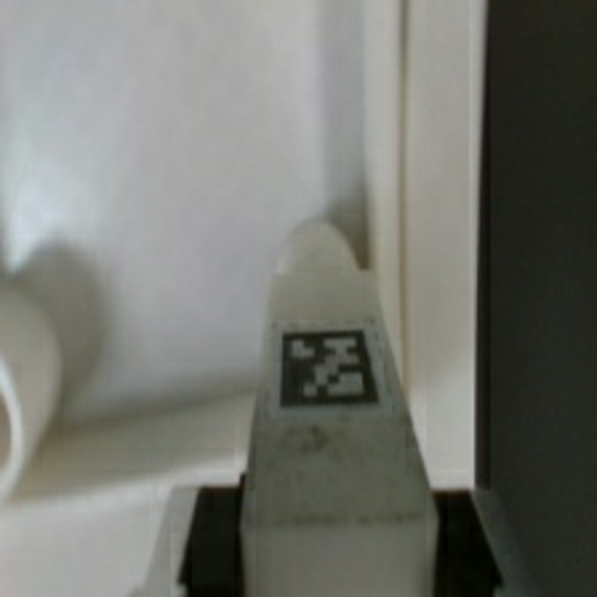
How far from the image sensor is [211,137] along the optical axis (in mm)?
146

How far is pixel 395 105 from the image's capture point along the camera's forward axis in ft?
0.390

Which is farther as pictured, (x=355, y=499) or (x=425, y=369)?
(x=425, y=369)

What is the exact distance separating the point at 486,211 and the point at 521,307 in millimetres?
26

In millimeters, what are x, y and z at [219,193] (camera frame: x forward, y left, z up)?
(149, 29, 20)

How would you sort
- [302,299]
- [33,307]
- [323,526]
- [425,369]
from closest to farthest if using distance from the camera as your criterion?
1. [323,526]
2. [302,299]
3. [425,369]
4. [33,307]

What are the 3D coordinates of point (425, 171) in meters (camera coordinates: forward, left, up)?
(0.123, -0.036, 0.020)

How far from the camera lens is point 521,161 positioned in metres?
0.149

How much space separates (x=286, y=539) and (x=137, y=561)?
0.108m

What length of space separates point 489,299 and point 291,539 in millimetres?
122

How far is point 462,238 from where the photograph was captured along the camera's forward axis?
126 mm

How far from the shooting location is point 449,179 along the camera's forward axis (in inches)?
4.84

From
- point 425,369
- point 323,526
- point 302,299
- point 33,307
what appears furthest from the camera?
point 33,307

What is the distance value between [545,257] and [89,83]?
165 millimetres

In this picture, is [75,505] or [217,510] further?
[75,505]

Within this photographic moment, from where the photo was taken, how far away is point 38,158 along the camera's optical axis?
0.147 m

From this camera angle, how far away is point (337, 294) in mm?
97

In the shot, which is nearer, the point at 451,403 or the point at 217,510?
the point at 217,510

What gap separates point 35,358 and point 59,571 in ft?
0.142

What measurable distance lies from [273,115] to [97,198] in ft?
0.212

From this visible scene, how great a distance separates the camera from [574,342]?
0.162 m

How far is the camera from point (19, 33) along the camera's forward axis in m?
0.140

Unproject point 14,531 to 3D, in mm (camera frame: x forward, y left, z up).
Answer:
(147, 100, -47)
